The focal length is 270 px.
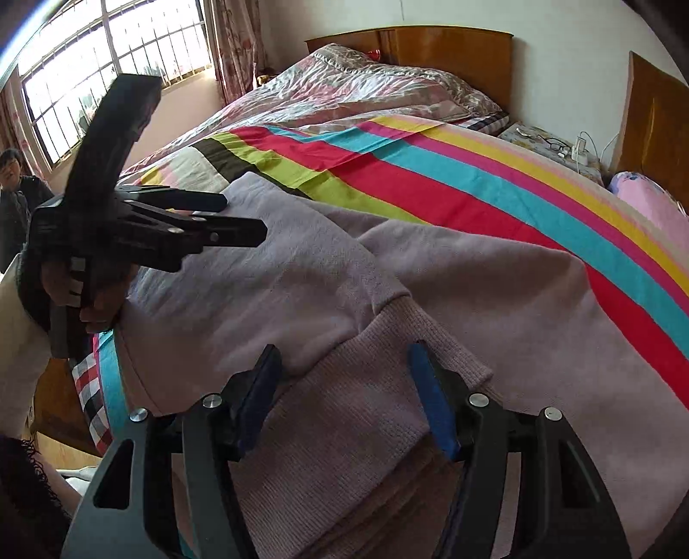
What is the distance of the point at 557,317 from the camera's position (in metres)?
0.124

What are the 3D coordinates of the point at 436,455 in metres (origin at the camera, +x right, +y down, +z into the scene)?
(0.036, 0.070, 0.088)

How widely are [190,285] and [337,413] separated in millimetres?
145

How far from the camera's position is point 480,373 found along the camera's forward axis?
0.096 meters

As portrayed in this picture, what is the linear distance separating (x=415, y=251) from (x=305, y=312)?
0.075m

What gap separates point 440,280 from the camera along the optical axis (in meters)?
0.149

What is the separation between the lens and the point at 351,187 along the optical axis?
0.261 metres

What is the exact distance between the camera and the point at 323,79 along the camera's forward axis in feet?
3.931

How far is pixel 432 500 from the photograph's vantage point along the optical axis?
87 millimetres

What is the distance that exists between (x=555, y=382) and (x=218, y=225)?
20.9 cm

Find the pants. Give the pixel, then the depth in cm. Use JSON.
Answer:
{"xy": [302, 266], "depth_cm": 16.1}

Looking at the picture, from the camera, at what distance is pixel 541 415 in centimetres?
6.1

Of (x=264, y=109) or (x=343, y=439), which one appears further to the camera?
(x=264, y=109)

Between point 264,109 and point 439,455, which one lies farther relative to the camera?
point 264,109

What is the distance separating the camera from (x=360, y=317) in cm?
13.1

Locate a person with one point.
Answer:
[17, 193]

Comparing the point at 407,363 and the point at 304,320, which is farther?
the point at 304,320

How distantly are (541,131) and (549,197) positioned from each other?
116.9cm

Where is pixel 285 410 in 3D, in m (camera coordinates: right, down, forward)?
(-0.026, 0.054, 0.103)
